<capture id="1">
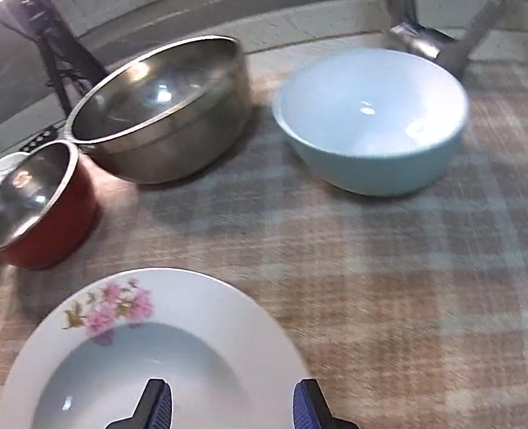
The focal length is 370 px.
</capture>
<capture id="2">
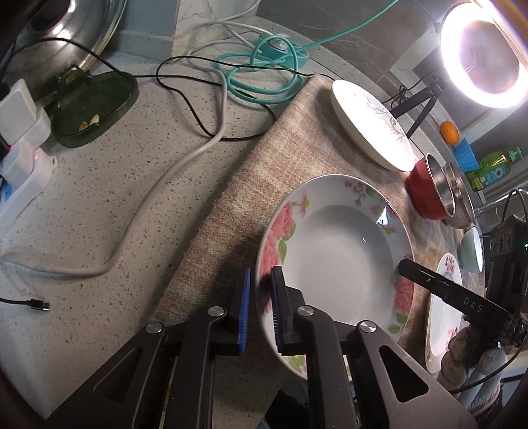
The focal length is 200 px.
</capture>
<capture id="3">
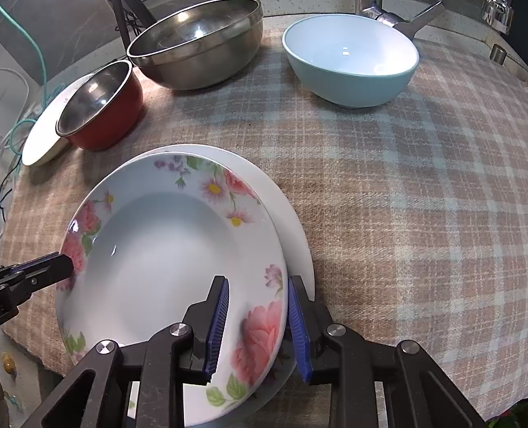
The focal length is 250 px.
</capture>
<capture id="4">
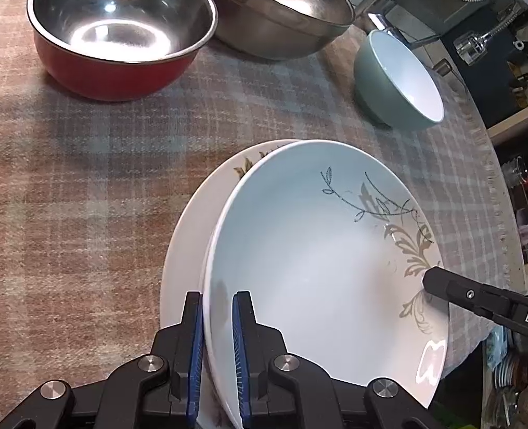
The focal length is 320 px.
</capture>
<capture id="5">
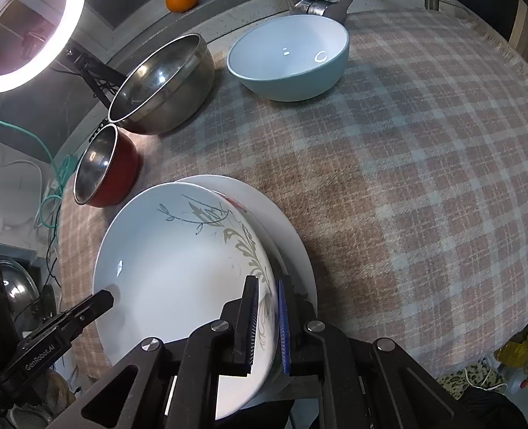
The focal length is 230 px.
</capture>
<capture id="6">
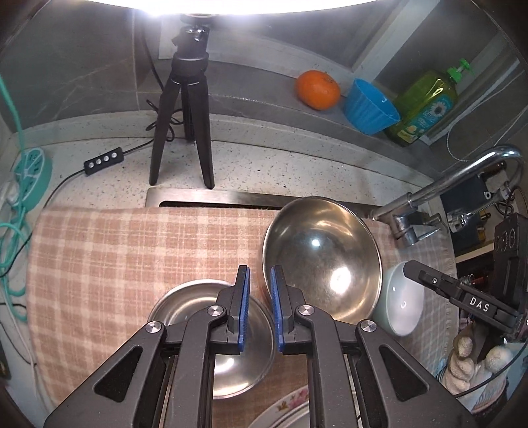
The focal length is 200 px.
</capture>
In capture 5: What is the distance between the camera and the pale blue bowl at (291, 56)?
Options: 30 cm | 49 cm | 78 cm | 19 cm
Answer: 19 cm
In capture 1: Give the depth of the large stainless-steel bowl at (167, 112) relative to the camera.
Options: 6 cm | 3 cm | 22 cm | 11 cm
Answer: 22 cm
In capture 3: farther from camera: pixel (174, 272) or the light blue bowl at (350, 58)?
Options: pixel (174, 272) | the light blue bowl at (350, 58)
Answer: the light blue bowl at (350, 58)
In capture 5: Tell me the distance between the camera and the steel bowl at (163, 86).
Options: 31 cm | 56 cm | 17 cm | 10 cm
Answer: 17 cm
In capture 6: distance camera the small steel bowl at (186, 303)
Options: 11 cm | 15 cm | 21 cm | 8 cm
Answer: 15 cm
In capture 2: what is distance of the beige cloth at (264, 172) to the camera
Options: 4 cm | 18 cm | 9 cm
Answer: 18 cm
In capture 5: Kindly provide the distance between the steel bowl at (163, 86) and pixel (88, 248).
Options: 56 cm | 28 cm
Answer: 28 cm
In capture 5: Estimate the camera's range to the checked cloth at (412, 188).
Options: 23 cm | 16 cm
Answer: 16 cm
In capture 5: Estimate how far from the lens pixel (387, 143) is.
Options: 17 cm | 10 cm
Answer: 17 cm
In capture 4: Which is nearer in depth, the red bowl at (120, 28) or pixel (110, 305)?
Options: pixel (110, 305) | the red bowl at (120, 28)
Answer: pixel (110, 305)
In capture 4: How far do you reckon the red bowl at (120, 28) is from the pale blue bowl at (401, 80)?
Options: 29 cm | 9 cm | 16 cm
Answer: 29 cm
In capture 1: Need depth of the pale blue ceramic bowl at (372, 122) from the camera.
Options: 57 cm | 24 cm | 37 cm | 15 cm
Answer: 24 cm
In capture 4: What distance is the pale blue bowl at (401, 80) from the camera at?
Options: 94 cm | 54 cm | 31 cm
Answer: 31 cm
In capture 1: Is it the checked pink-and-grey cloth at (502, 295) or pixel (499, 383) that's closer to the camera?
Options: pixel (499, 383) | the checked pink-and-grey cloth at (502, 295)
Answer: pixel (499, 383)
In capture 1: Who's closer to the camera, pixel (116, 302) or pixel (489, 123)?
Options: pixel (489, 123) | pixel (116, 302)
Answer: pixel (116, 302)
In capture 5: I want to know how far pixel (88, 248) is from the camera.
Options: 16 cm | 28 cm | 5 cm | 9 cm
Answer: 28 cm
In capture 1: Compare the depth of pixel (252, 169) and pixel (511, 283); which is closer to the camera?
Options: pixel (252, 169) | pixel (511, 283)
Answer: pixel (511, 283)
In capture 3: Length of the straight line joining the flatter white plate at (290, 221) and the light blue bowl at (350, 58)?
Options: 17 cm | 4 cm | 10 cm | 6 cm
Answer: 17 cm
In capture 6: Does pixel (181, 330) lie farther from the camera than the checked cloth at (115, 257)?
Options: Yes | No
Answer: No
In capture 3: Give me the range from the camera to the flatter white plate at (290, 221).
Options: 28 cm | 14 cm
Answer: 14 cm
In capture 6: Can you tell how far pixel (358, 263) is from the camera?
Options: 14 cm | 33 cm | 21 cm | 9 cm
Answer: 21 cm
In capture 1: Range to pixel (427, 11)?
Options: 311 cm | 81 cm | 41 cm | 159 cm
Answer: 41 cm
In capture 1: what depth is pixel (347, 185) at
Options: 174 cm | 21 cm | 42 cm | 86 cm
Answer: 21 cm
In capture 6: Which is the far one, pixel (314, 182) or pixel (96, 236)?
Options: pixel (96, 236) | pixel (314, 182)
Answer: pixel (314, 182)
